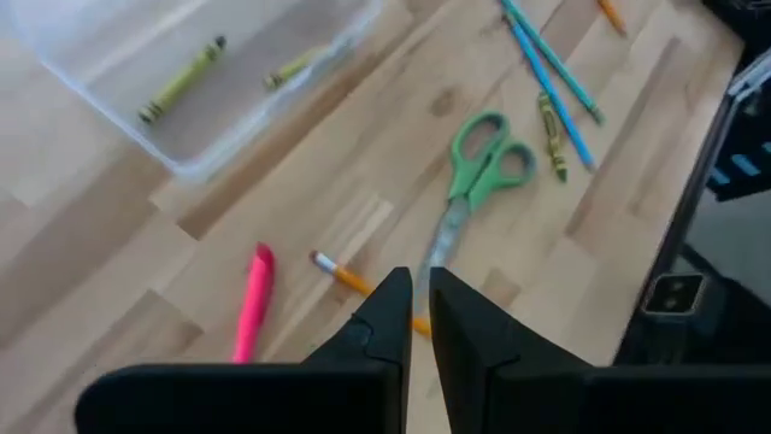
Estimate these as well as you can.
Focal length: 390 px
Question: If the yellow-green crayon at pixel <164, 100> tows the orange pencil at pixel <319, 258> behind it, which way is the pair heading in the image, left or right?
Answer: Left.

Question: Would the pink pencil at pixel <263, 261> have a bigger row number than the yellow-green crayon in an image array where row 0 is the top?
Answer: Yes.

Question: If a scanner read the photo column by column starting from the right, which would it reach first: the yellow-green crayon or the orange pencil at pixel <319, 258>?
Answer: The orange pencil.

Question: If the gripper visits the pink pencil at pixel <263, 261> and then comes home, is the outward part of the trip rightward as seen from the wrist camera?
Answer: No.

